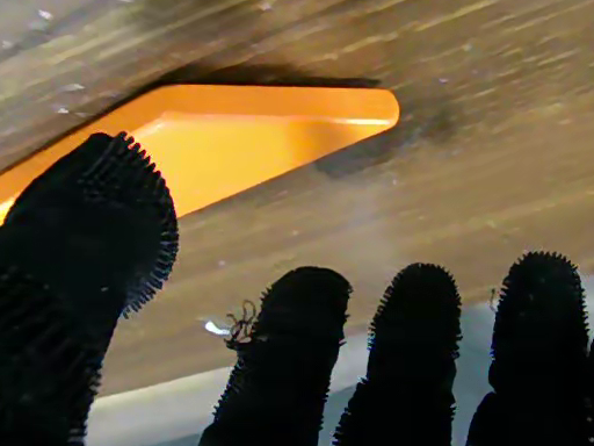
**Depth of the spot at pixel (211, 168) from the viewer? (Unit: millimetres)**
142mm

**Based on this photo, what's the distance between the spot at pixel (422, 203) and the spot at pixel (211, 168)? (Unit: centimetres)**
8.3cm

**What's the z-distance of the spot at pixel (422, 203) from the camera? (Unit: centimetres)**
20.0cm

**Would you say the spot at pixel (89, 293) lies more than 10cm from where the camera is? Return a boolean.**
false

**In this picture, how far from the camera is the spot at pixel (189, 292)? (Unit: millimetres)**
251mm

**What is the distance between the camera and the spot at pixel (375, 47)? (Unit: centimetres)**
12.5cm

